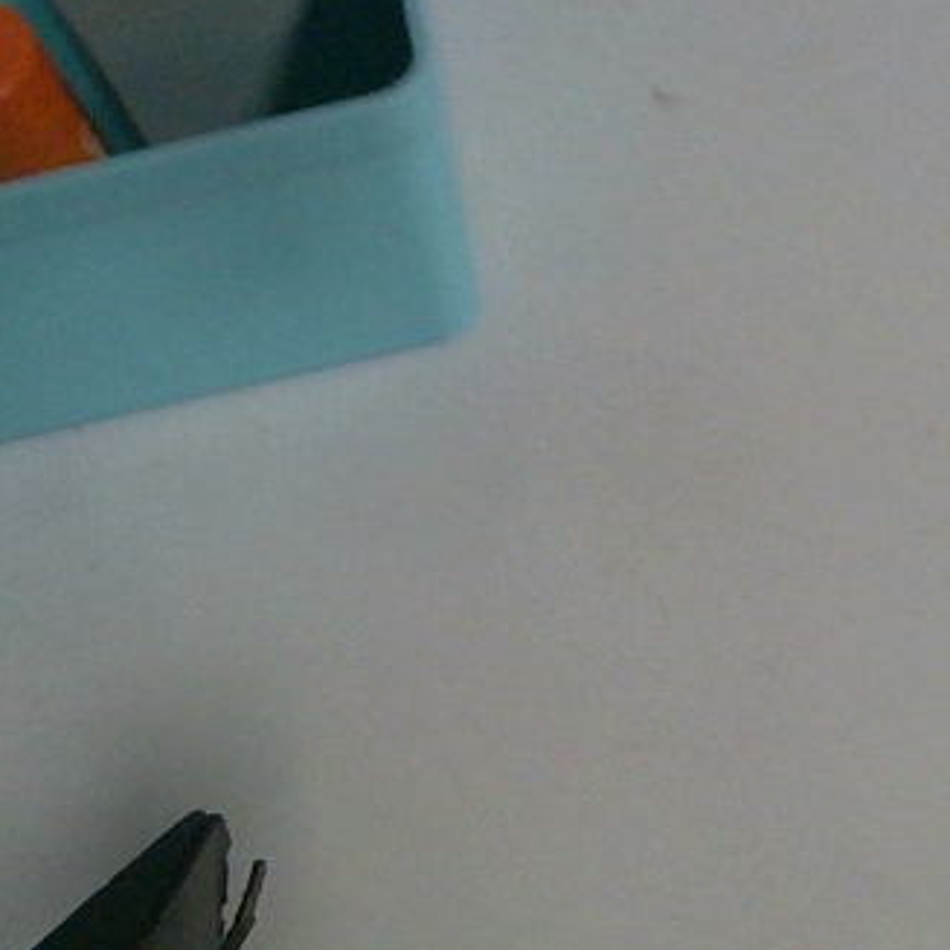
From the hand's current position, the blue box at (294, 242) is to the left.
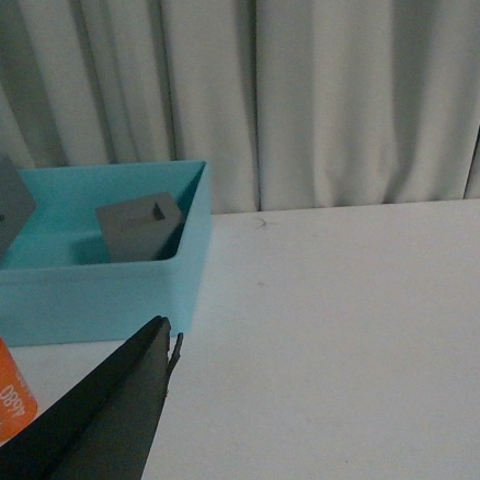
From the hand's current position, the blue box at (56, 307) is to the left.
